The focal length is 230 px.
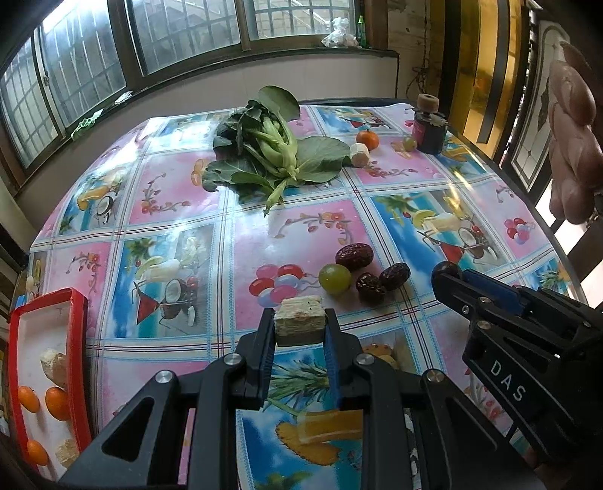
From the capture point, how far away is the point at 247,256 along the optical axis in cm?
19.8

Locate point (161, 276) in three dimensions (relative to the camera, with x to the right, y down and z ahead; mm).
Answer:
(-130, 20, 192)

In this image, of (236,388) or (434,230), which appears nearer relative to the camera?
(236,388)

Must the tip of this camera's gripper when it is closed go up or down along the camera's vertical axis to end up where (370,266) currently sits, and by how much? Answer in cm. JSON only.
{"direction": "up", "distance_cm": 2.5}

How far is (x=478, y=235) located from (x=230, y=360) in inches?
9.72

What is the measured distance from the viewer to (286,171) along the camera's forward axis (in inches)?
9.69

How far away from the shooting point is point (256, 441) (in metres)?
0.11

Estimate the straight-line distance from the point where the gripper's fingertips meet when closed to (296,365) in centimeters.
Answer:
4.0

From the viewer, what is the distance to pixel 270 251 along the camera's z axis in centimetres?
19.8

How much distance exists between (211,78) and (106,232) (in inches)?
37.07

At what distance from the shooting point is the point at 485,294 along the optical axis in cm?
9.6

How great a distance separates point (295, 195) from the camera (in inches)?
9.50

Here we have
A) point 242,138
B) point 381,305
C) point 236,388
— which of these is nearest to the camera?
point 236,388

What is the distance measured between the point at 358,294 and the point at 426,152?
0.26 m

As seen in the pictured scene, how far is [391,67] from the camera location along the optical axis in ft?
2.72

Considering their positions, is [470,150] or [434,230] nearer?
[434,230]

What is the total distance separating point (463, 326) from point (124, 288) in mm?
309

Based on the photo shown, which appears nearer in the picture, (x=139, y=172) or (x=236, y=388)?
(x=236, y=388)

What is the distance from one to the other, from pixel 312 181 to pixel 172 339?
20.9 cm

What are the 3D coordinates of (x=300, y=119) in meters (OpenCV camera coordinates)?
(0.003, -0.232, 0.352)

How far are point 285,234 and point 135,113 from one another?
1151 millimetres

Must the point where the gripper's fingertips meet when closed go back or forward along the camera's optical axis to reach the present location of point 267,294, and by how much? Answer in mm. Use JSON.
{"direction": "forward", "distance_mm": 44}

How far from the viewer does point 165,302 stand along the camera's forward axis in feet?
0.58

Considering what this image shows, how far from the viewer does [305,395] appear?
13.0cm

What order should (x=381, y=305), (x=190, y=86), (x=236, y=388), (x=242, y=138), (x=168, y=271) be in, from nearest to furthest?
(x=236, y=388) → (x=381, y=305) → (x=168, y=271) → (x=242, y=138) → (x=190, y=86)

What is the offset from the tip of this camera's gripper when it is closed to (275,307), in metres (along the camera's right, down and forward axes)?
(-0.017, 0.004, 0.038)

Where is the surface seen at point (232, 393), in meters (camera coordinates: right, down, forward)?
(-0.022, 0.045, 0.064)
